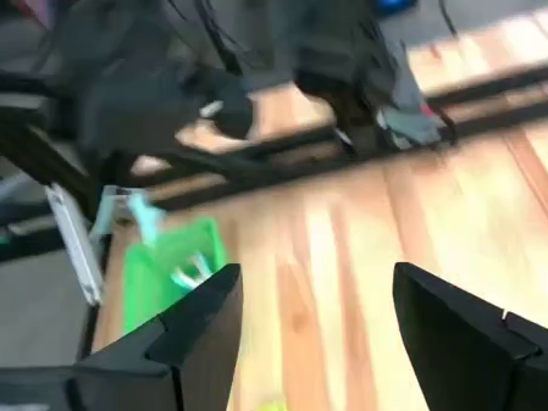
Input: Looking at the wrist feed, should the fingers be moved up or down to point at the small green box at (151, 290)? Use a full sentence.
Output: In the gripper's camera frame, the direction toward the small green box is down.
Input: For alignment with the small green box, would you move the gripper left or right? Use a full sentence.
Output: Horizontally, the small green box is offset from the gripper to the left.
Input: Is the small green box beyond where the jaws end up after a 40 centimetres advance along their pointing direction? True or false?
Output: False.
